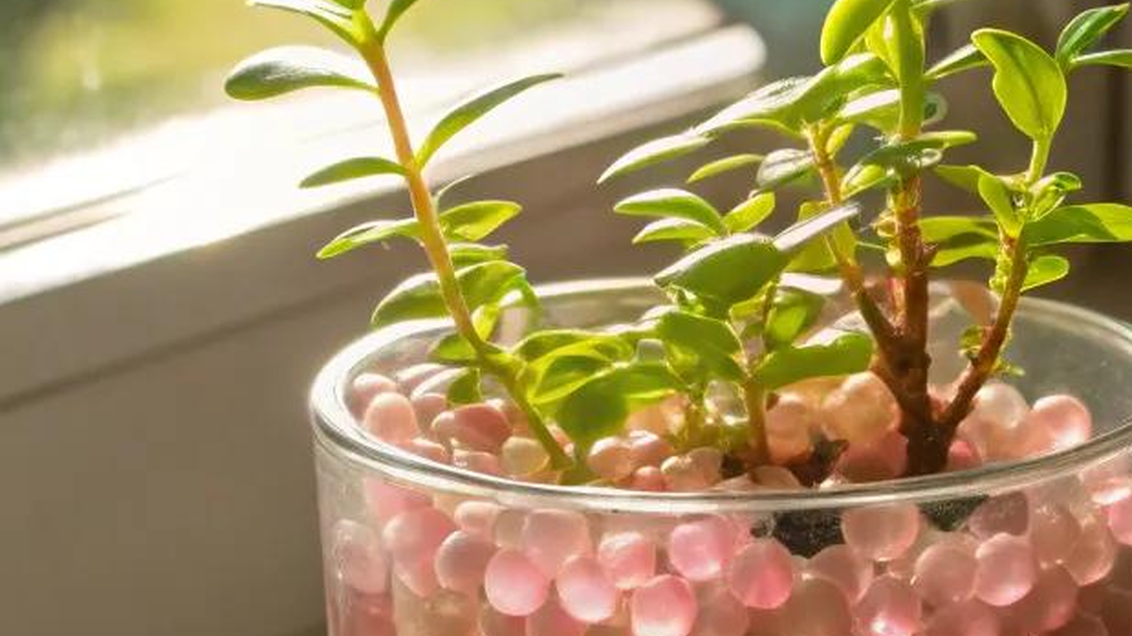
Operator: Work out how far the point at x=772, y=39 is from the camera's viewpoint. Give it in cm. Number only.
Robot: 71
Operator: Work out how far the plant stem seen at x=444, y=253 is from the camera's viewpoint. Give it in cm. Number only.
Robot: 43
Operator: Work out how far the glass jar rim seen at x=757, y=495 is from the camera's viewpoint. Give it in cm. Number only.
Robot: 40
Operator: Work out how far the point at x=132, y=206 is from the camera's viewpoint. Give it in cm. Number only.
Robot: 56
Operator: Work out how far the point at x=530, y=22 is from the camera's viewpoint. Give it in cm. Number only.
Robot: 66
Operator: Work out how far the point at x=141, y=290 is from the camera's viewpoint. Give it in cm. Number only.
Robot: 55
